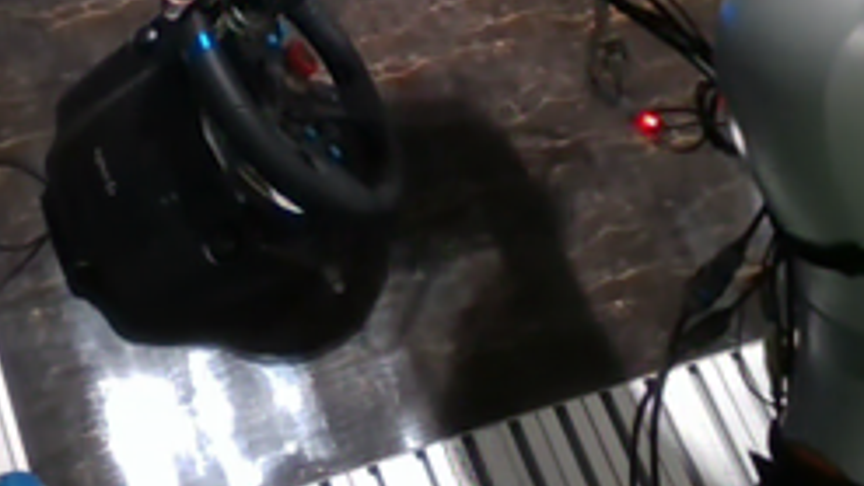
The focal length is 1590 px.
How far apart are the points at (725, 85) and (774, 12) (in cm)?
5.2
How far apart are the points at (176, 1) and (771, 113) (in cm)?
57.1
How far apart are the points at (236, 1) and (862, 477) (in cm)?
59.6
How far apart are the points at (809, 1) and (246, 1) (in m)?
0.562
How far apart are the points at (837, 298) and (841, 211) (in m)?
0.090
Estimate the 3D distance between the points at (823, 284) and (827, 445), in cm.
10.8
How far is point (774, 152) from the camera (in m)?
0.805
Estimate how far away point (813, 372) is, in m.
0.936
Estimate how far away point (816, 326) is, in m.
0.918
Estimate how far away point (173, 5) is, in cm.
123.9
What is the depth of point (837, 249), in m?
0.846
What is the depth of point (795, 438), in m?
0.956
